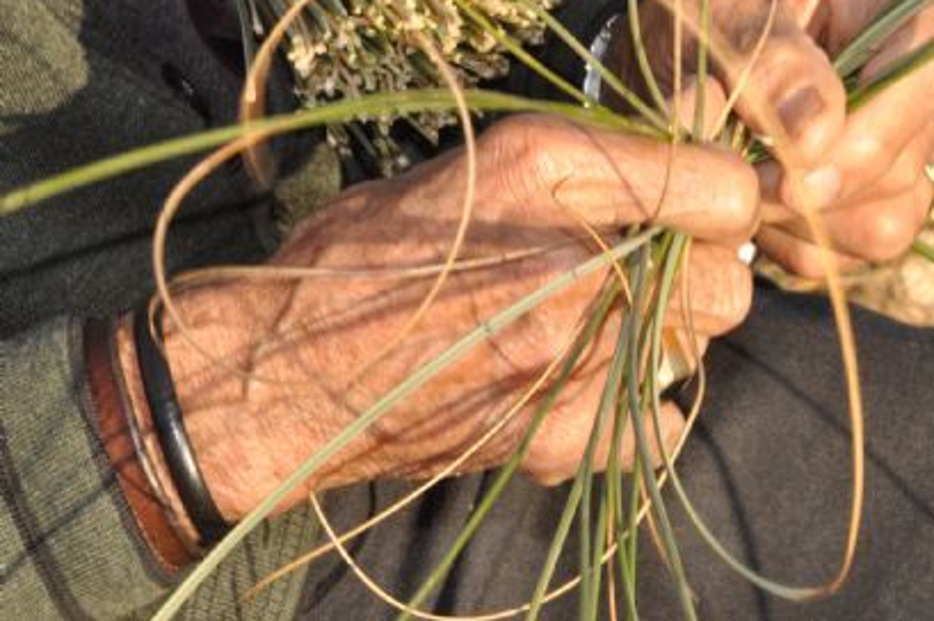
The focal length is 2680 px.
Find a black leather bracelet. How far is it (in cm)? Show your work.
Position in the image: (174, 432)
Edges: (135, 313), (211, 544)
Size in pixels = √((211 - 135)² + (544 - 313)²) = 243 px
Physical size ≈ 5.7 cm
Depth = focal length · physical size / size in pixels = 2680 · 5.7 / 243 = 62.9 cm
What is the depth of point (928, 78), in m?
0.650
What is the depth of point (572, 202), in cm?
61.5
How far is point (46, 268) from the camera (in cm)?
67.7
